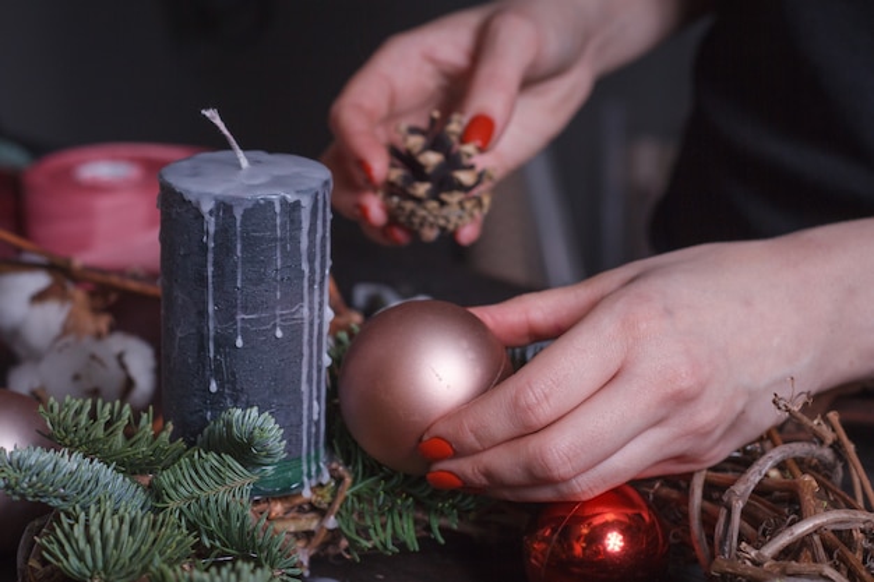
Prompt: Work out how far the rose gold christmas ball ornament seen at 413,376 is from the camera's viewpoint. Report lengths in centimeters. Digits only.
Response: 53.6

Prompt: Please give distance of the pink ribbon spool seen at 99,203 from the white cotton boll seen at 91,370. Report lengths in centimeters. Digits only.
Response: 23.3

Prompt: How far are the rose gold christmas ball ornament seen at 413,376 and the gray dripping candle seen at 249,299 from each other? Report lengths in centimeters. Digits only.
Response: 6.2

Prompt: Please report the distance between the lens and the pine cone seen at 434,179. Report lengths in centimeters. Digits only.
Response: 69.4

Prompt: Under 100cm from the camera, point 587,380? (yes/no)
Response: Yes

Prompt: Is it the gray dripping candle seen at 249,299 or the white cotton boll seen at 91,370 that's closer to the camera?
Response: gray dripping candle

